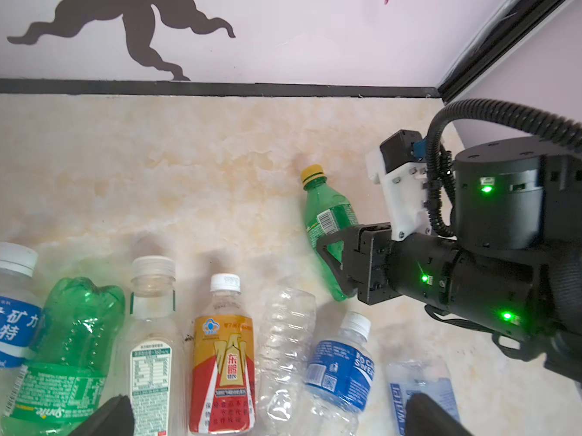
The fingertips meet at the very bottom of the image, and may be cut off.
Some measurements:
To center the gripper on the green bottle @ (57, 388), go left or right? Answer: left
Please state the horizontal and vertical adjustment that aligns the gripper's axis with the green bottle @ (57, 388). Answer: 0.15 meters to the left / 0.09 meters down
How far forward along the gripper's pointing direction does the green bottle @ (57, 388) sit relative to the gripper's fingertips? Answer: about 0.09 meters
